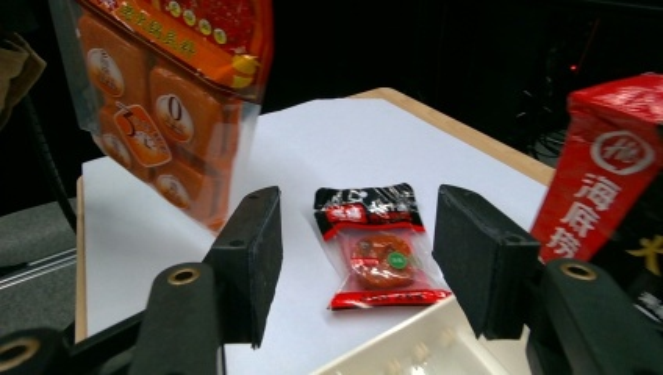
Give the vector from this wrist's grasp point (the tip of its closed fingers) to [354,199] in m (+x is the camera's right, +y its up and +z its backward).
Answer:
(0.018, -0.007, -0.276)

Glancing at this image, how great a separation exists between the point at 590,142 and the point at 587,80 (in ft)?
6.554

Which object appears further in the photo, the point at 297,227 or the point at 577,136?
the point at 297,227

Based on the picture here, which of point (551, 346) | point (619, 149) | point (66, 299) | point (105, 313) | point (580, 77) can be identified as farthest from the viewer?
point (580, 77)

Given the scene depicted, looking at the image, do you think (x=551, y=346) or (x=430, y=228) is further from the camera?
(x=430, y=228)

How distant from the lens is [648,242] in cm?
17.3

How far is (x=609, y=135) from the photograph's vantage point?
0.182m

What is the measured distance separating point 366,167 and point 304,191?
97 mm

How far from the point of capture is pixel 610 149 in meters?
0.186

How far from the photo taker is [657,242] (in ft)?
0.556

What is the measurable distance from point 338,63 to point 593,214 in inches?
53.10

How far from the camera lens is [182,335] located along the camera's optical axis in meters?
0.049

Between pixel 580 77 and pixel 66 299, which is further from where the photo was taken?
pixel 580 77

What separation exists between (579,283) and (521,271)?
1.0cm

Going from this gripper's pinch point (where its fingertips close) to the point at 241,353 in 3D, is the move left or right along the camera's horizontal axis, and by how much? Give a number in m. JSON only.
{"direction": "left", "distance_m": 0.080}

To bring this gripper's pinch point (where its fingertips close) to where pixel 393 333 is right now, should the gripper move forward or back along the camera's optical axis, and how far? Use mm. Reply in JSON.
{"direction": "forward", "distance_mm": 111}

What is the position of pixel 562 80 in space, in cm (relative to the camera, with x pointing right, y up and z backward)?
(119.4, 55.3, -174.2)

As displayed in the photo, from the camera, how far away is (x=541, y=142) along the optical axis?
176.1 centimetres

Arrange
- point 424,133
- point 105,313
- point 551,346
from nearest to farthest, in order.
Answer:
point 551,346
point 105,313
point 424,133

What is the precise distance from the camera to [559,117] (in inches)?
73.17

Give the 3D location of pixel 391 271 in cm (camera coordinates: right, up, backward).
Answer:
(5.4, -7.5, -30.2)

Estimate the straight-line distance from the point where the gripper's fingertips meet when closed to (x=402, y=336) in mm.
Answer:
157

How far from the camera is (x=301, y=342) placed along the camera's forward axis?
27.4 cm

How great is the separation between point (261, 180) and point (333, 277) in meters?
0.183

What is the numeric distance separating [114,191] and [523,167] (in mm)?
550

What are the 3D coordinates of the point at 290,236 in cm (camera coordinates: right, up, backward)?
(-4.4, -5.4, -36.9)

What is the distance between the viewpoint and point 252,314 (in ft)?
0.223
